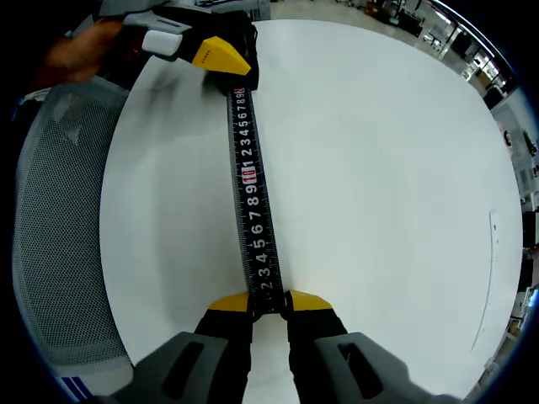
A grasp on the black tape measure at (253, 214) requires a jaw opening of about 2.2 cm.
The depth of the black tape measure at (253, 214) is 11.5 cm.
